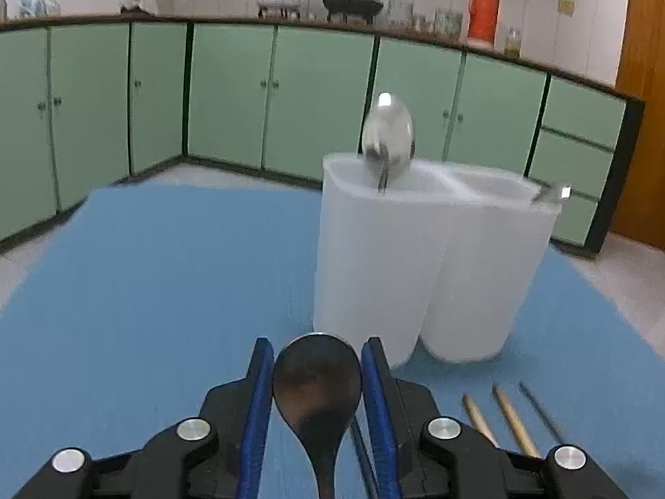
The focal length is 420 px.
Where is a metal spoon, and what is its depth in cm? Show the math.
Location: (387, 129)
Opposite edges: (361, 141), (414, 141)
Span in pixels = 414 - 361 = 53 px
True span ≈ 3.5 cm
Distance = focal length * true span / span in pixels = 420 * 3.5 / 53 = 27.7 cm
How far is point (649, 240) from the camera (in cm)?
197.2
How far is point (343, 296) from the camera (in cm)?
24.1
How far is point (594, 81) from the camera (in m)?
1.350
